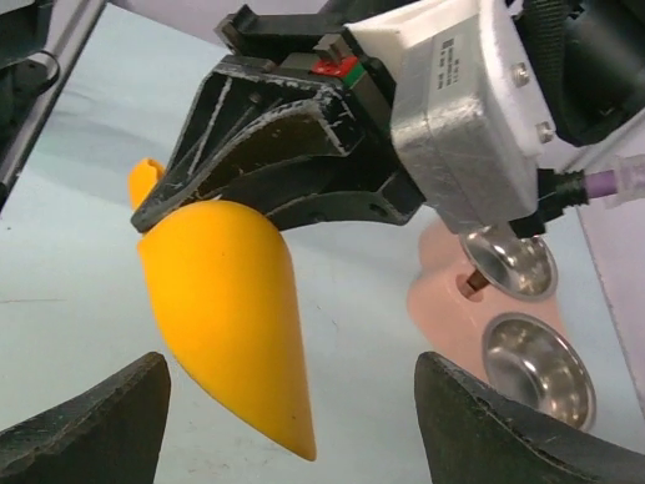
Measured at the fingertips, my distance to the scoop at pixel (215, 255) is 5 cm.
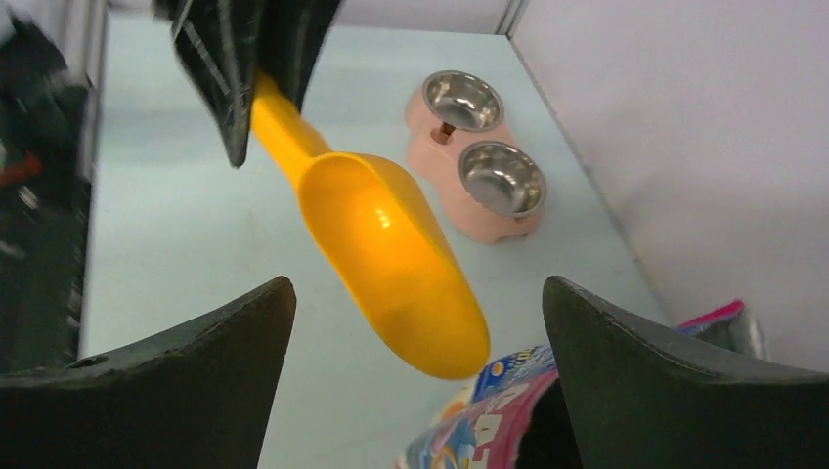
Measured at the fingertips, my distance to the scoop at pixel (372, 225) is 6 cm.
